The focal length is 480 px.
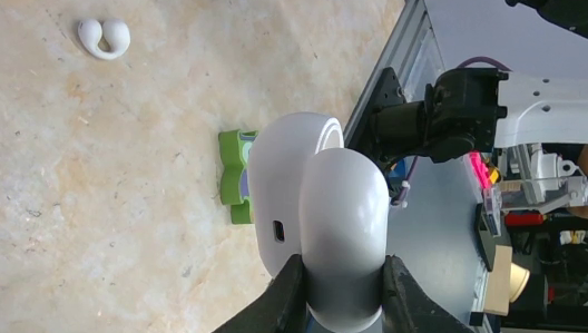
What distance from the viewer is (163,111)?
12.97 inches

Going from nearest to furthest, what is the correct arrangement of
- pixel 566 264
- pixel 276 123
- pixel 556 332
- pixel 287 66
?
pixel 276 123 < pixel 287 66 < pixel 556 332 < pixel 566 264

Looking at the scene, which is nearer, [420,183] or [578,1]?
[578,1]

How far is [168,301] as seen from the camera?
0.317 meters

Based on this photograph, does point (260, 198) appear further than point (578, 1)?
No

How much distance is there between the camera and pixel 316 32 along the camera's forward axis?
50.0 centimetres

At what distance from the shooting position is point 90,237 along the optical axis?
0.913 ft

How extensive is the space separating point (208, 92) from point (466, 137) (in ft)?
0.850

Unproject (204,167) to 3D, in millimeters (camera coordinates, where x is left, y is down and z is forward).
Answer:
(63, 2, 354)

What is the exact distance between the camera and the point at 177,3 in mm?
350

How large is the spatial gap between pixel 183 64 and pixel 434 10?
56.0cm

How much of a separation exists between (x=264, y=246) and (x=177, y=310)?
19.1 centimetres

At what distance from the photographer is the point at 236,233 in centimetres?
37.4

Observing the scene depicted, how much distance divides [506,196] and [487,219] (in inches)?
6.75

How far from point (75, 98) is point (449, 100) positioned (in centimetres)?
34.5

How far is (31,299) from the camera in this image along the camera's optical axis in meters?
0.249

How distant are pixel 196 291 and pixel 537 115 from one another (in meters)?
0.355

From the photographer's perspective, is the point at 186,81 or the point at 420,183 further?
the point at 420,183

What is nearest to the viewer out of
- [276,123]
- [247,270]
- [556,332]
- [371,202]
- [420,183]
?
[371,202]

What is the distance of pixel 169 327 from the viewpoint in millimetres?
314

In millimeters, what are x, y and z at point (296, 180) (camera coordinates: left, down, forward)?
(-1, 4, 137)

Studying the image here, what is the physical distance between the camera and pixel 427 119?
515 millimetres

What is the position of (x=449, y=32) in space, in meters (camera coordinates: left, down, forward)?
(-0.260, -0.222, 0.797)
